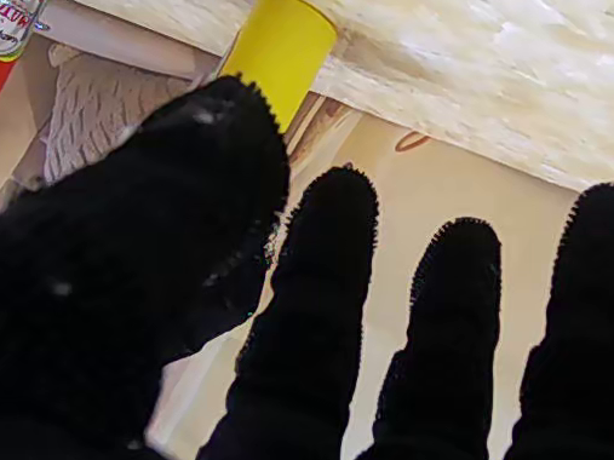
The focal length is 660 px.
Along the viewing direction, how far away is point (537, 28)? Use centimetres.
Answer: 22.9 centimetres
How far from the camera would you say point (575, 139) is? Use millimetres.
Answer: 327 millimetres
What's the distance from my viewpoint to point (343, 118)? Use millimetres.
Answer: 550 millimetres
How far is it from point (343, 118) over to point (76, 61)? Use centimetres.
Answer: 32.4 centimetres
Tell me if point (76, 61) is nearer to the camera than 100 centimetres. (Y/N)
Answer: Y
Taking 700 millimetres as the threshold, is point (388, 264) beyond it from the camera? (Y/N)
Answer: N
